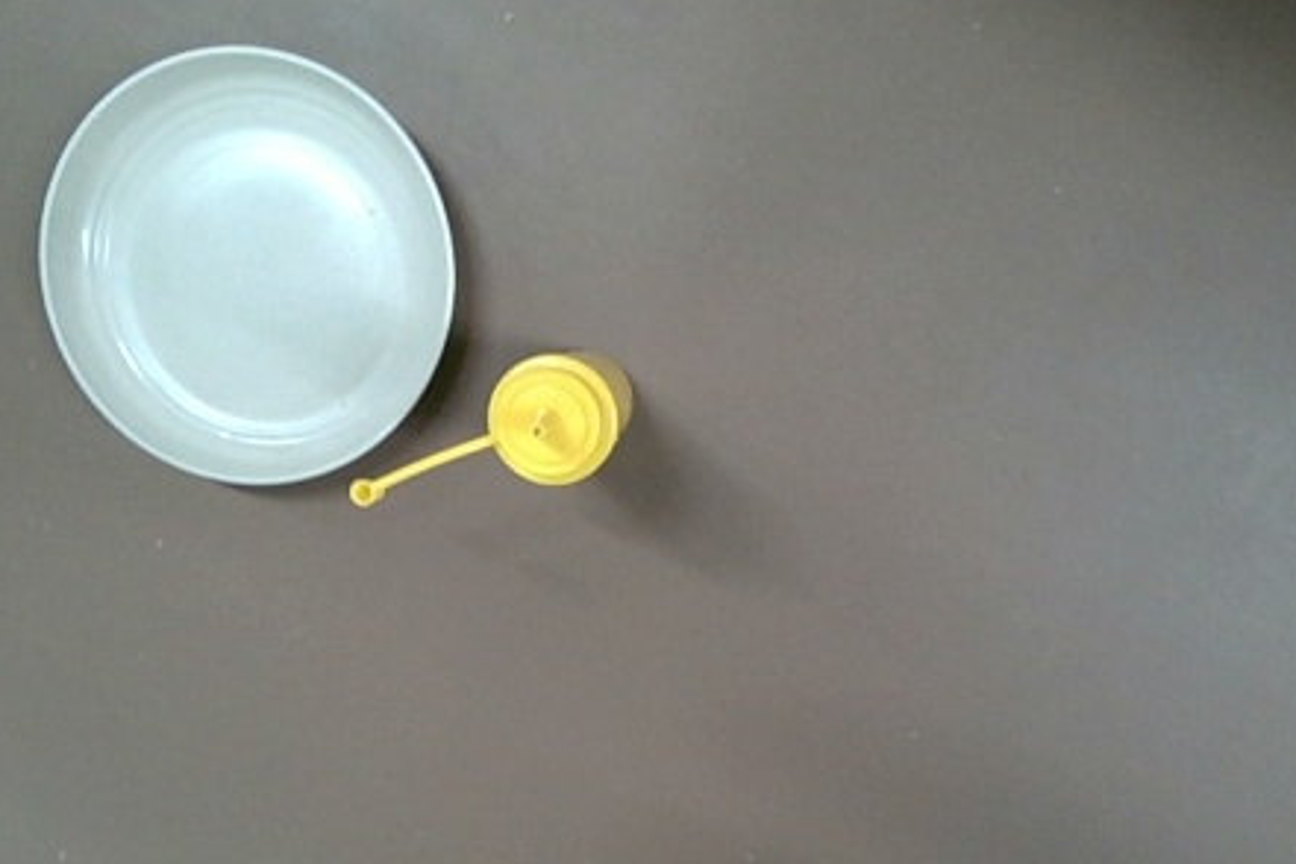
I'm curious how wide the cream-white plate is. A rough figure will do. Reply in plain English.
About 197mm.

